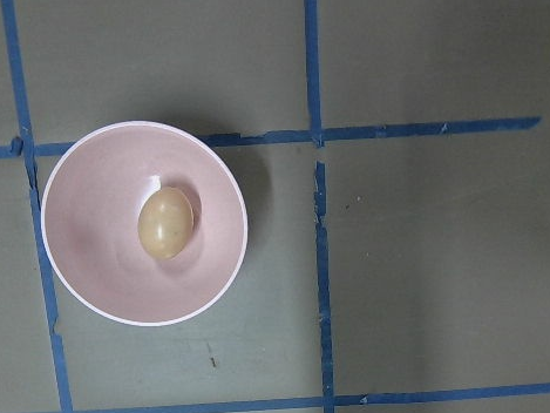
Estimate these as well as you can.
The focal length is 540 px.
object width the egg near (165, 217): 4cm
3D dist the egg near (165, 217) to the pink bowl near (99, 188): 6cm
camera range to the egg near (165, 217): 42cm
